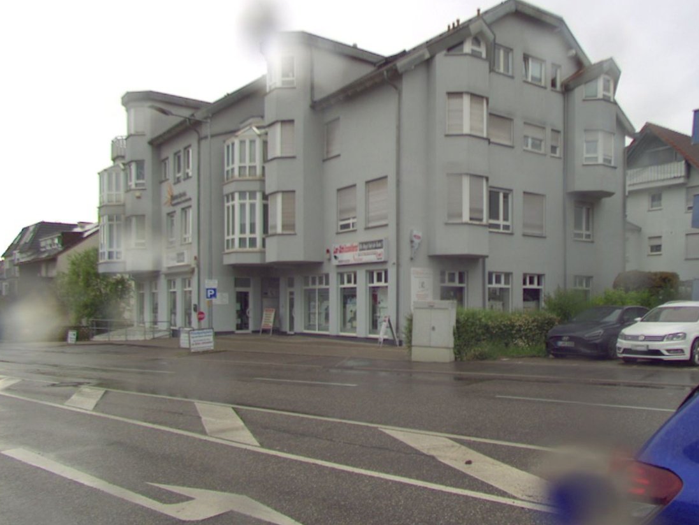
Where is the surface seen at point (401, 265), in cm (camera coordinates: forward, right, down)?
(2196, 184, 11)

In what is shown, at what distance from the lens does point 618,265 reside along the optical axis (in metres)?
29.1

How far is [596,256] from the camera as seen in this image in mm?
28083

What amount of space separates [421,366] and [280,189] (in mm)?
12506

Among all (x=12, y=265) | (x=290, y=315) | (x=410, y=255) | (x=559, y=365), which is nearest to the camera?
(x=559, y=365)

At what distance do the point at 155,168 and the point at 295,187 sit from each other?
11.2 meters

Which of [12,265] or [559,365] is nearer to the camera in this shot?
[559,365]

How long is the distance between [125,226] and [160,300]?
189 inches

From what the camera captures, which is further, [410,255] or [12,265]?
[12,265]

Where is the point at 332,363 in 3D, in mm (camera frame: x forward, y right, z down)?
(17445, -463, 2706)

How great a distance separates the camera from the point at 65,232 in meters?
76.1

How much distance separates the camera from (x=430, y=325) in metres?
16.3

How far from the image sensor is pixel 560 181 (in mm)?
26941

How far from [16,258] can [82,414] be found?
7416cm

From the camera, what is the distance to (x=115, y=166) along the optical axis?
36.6 meters

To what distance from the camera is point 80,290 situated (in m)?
41.2

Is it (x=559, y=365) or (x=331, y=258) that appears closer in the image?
(x=559, y=365)

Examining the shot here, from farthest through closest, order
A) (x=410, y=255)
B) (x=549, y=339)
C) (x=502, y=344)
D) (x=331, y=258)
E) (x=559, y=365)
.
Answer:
(x=331, y=258)
(x=410, y=255)
(x=502, y=344)
(x=549, y=339)
(x=559, y=365)

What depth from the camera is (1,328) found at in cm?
4074

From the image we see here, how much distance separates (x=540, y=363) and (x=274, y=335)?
17.4 metres

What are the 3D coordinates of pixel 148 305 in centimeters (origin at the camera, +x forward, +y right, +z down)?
(3545, -1092, 228)

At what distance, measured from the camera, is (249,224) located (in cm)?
2776

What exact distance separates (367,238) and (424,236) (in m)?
2.29
